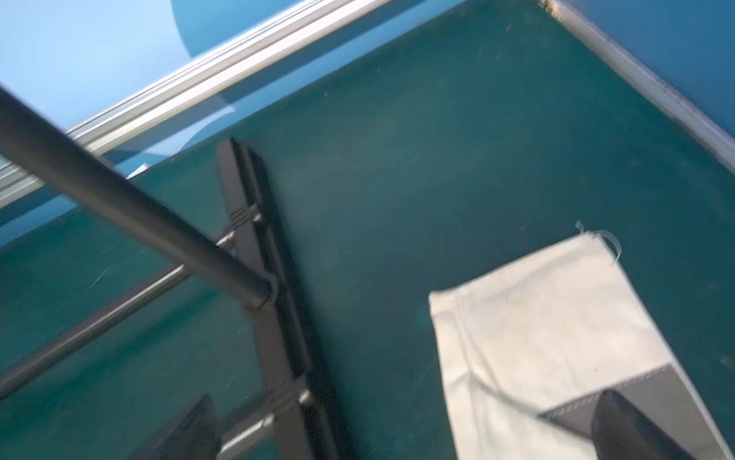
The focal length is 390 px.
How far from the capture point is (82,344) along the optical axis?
387mm

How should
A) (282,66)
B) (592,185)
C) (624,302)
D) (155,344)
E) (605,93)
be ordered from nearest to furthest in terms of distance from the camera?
1. (624,302)
2. (592,185)
3. (605,93)
4. (155,344)
5. (282,66)

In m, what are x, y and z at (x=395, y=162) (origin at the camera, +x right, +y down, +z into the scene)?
(0.029, -0.064, 0.375)

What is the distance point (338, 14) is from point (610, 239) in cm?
32.9

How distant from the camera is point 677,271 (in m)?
0.246

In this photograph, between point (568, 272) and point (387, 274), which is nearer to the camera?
point (568, 272)

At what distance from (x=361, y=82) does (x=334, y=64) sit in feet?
0.152

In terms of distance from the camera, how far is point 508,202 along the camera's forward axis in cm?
31.3

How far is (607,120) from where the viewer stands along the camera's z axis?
1.038 ft

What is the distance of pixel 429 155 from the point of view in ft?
1.191

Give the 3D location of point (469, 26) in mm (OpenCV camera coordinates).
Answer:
(121, -225, 434)

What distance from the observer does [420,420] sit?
26.1 centimetres

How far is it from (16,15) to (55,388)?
1.090 feet

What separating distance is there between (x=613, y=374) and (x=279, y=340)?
0.218 m

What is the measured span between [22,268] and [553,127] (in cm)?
62.1

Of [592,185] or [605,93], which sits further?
[605,93]

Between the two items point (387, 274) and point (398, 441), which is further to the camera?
point (387, 274)

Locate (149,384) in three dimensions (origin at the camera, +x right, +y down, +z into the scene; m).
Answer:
(-0.183, 0.120, 0.355)

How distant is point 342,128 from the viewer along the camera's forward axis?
0.424 metres

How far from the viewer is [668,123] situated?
29.6 centimetres

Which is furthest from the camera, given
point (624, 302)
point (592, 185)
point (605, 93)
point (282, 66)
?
point (282, 66)

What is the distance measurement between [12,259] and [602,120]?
68.9 centimetres

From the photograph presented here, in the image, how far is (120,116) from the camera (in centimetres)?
45.0
